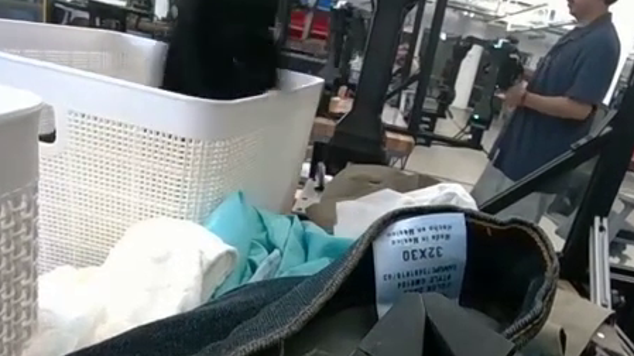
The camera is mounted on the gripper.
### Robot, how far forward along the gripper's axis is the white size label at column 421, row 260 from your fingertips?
1.7 inches in the pointing direction.

